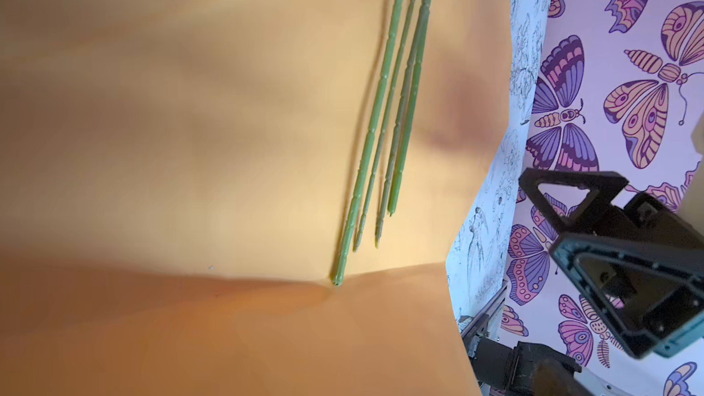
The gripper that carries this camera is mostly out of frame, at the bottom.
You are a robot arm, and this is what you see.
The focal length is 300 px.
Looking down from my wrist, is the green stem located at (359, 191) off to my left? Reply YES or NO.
YES
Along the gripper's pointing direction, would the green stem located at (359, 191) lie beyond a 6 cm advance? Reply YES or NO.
YES
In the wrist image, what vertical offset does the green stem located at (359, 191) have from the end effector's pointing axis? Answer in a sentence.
Offset is 0.9 cm up.
